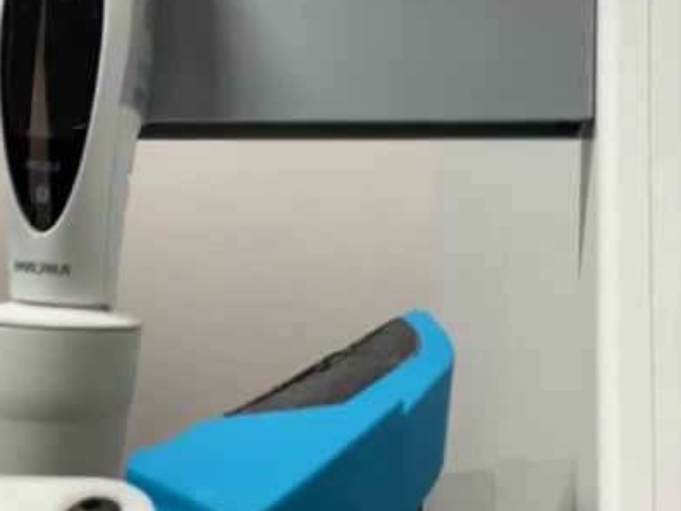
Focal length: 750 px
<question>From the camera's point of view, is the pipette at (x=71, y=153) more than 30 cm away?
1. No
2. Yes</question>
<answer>1</answer>
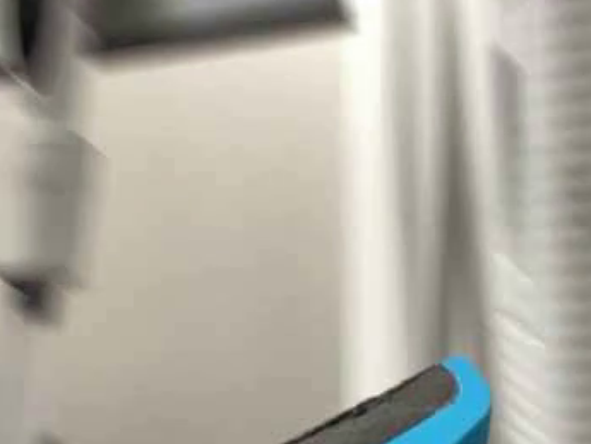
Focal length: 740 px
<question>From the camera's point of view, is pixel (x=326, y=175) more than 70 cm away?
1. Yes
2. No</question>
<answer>1</answer>
